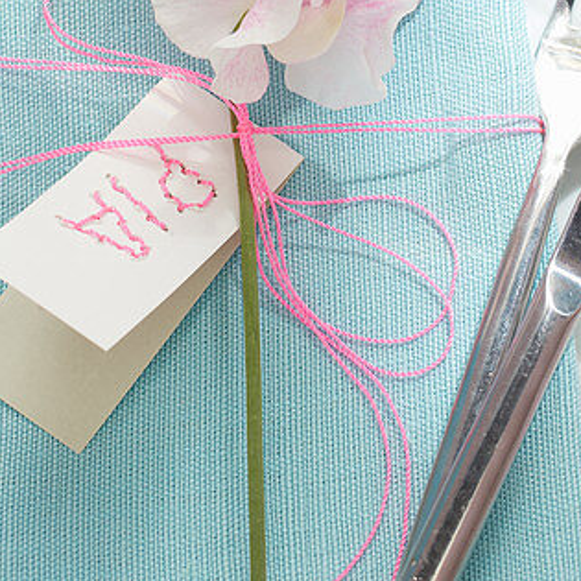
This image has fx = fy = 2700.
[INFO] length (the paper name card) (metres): 0.074
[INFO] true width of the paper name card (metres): 0.038
